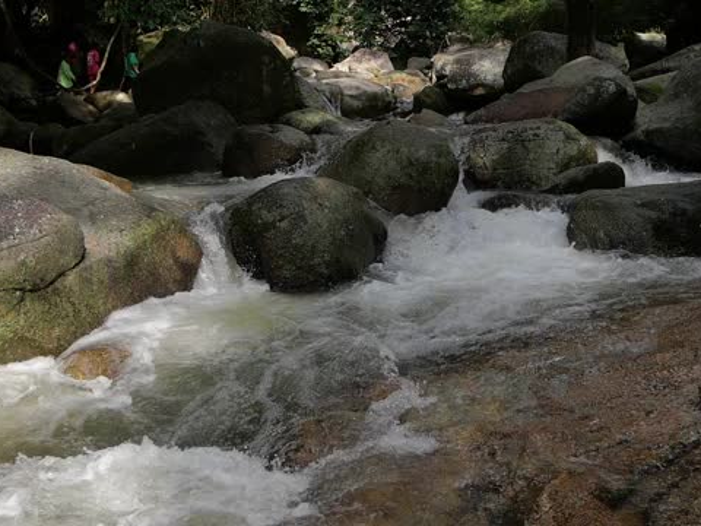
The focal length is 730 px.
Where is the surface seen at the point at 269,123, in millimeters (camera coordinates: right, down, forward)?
(-1440, -2483, 12954)

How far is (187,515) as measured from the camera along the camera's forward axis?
3244mm

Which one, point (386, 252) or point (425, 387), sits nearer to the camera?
point (425, 387)

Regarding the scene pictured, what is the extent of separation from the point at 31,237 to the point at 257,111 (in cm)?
776

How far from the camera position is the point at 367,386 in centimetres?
453

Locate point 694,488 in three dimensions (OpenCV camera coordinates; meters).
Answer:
(1.23, 0.81, 2.58)

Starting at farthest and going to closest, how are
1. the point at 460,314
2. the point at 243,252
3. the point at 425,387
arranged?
1. the point at 243,252
2. the point at 460,314
3. the point at 425,387

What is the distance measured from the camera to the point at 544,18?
66.3ft

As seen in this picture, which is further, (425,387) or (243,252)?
(243,252)

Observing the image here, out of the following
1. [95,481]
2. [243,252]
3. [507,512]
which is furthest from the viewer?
[243,252]

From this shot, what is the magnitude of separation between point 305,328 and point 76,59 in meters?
18.4

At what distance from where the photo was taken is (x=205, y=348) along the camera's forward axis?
17.9ft

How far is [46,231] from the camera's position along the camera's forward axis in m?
5.53

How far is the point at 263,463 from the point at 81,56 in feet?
68.3

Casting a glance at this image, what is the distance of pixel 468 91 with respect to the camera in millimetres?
16683

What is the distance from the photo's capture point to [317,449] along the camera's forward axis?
12.2 ft

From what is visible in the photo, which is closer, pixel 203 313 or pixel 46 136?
pixel 203 313

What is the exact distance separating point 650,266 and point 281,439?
4.26 metres

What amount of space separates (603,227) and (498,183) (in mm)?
2110

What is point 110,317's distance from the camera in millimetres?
5837

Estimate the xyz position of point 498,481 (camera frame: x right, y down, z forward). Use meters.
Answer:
(0.63, 0.93, 3.07)

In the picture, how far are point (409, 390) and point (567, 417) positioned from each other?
1061 mm

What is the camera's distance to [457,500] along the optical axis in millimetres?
3023
